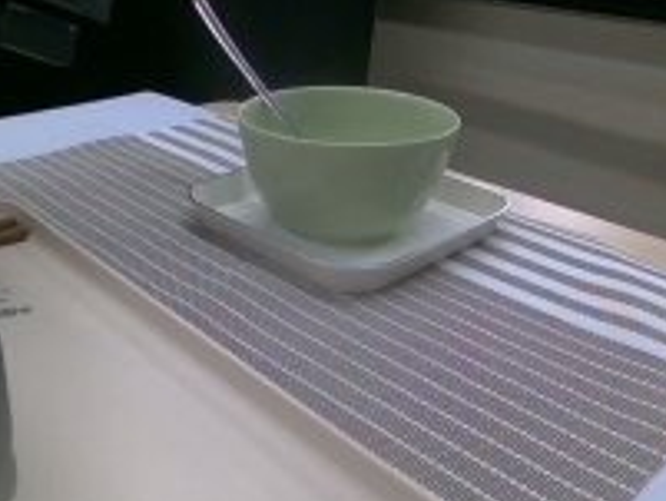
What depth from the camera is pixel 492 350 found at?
31.9 centimetres

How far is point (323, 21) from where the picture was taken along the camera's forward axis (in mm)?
1268

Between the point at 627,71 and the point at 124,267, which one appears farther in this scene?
the point at 627,71

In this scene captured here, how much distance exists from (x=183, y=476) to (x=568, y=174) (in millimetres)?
1484

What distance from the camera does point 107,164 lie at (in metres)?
0.511

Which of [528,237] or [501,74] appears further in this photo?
[501,74]

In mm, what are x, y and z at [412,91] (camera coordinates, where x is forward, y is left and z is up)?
(1789, -188, 380)

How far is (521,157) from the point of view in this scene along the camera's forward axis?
1652mm

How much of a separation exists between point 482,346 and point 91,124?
0.413 m

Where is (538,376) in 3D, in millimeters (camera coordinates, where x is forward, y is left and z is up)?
(302, -85, -53)

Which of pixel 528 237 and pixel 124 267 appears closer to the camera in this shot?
pixel 124 267

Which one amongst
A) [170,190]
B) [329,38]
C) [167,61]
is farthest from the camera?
[329,38]

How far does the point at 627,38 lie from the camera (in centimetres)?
144.6

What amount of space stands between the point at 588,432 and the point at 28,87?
2.750 ft

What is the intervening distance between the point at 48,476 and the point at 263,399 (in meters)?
0.079

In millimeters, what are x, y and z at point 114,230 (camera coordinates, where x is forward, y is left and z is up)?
(411, 126, 11)

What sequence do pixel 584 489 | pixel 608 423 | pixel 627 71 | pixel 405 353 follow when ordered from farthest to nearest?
pixel 627 71 → pixel 405 353 → pixel 608 423 → pixel 584 489

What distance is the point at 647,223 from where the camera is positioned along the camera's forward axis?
4.951 feet

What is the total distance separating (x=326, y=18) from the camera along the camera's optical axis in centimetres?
127.2

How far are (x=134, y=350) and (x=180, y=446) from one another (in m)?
0.066

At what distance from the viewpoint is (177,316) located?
0.995ft

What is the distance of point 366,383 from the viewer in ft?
0.951

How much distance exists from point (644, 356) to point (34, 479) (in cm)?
25.4
